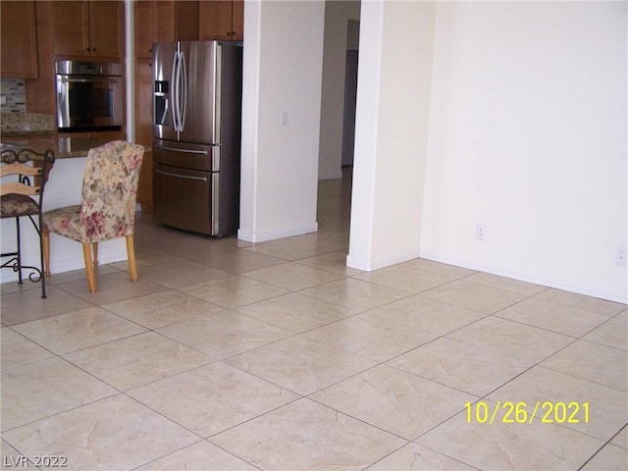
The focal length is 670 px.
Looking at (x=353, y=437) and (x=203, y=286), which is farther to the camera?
(x=203, y=286)

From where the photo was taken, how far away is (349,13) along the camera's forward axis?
31.6 ft

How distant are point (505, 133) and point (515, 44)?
2.03 ft

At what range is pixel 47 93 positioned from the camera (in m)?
6.27

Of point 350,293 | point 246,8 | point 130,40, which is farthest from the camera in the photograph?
point 130,40

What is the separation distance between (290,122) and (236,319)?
96.0 inches

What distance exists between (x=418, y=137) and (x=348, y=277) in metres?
1.24

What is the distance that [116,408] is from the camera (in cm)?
273

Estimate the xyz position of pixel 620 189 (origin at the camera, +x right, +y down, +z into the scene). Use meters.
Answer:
(1.99, -0.30, 4.32)

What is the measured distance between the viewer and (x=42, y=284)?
4.04m

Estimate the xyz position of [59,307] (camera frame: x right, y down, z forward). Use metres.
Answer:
(-1.50, 0.42, 3.92)

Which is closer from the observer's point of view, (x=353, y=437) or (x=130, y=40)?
(x=353, y=437)

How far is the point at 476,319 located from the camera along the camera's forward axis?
13.1ft

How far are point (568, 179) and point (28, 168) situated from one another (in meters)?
3.46

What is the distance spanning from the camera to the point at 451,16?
496 centimetres

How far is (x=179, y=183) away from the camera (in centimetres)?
591

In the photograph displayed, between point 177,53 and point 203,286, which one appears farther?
point 177,53

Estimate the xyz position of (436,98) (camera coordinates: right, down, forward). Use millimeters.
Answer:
(944, -1058, 5152)

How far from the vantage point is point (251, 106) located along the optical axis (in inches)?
216

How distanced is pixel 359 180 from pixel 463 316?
137cm

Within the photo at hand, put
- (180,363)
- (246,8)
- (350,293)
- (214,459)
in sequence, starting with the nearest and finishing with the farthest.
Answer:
(214,459), (180,363), (350,293), (246,8)

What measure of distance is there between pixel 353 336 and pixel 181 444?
1.39 meters

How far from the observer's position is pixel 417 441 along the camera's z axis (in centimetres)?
258
